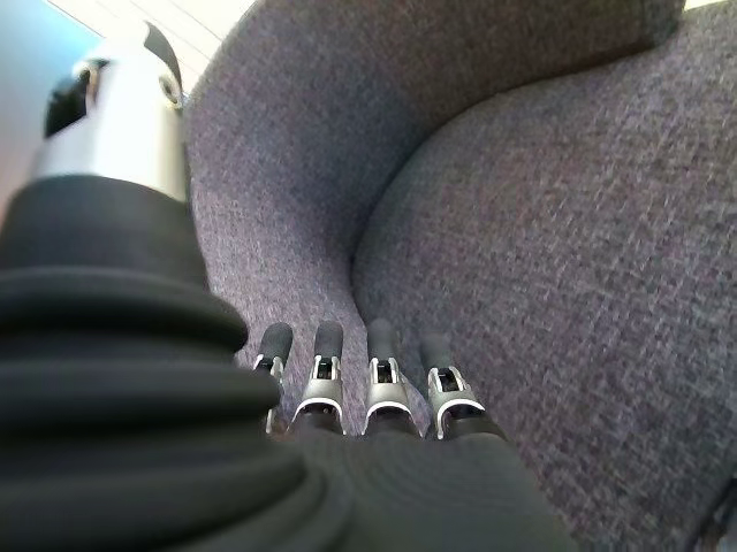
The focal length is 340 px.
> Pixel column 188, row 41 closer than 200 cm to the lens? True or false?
true
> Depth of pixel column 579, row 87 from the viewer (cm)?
approx. 37.8 cm
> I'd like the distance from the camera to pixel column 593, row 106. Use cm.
approx. 35.4 cm
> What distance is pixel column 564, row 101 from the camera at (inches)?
approx. 15.1 in
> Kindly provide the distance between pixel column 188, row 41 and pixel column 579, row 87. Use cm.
approx. 121.9 cm
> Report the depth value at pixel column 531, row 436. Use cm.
approx. 26.5 cm
